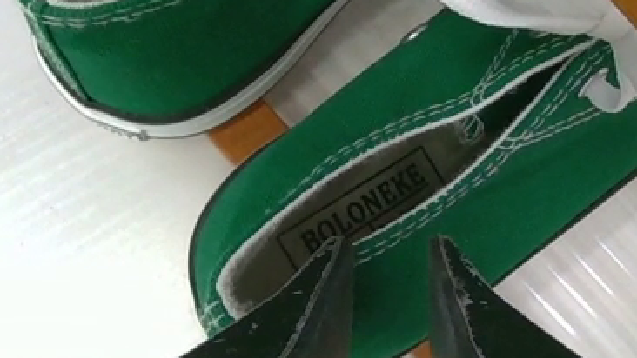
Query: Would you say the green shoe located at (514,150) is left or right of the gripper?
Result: Right, judging by the image.
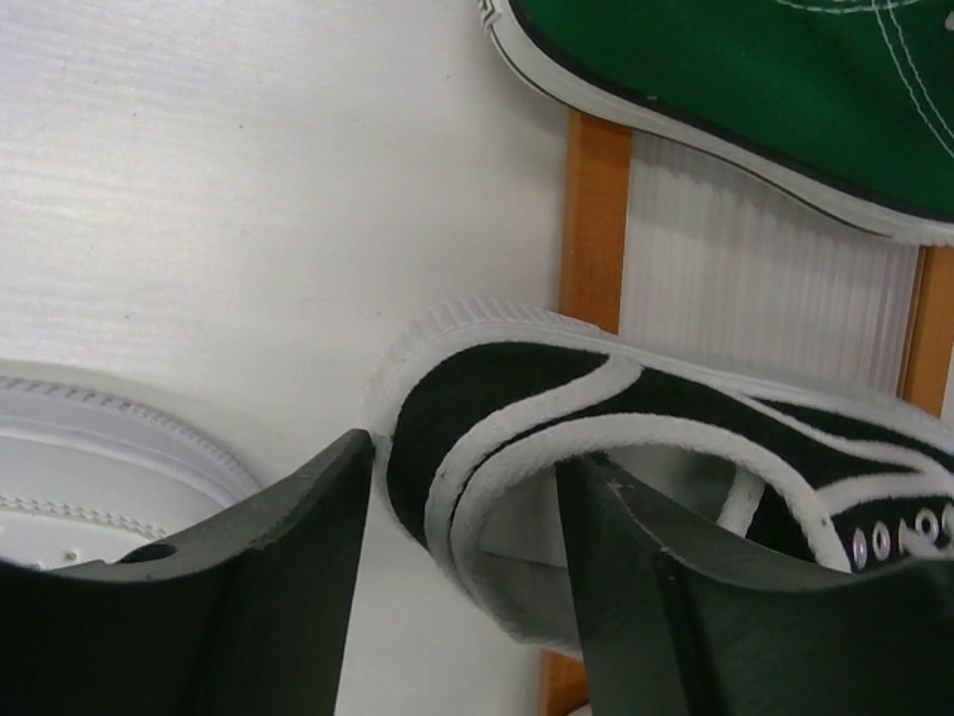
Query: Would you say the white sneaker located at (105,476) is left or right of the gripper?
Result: Left, judging by the image.
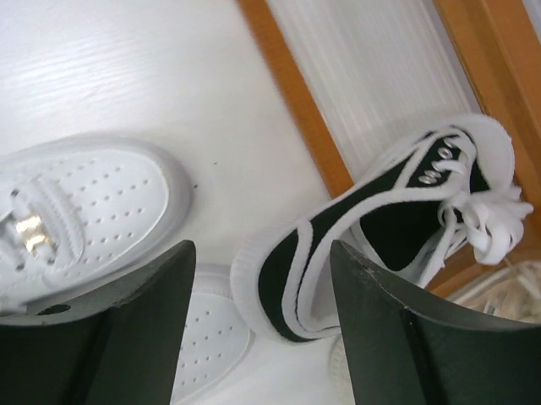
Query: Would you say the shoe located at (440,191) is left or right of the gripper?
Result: Right, judging by the image.
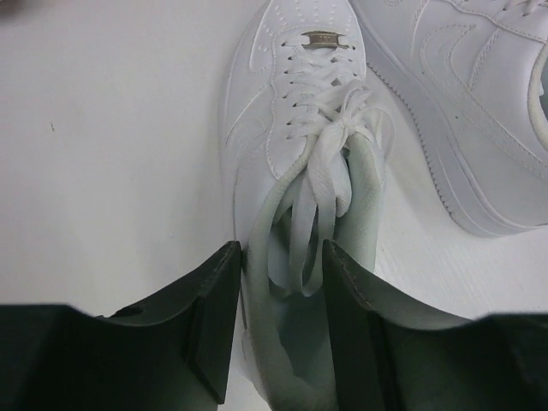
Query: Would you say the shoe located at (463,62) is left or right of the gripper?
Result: Right, judging by the image.
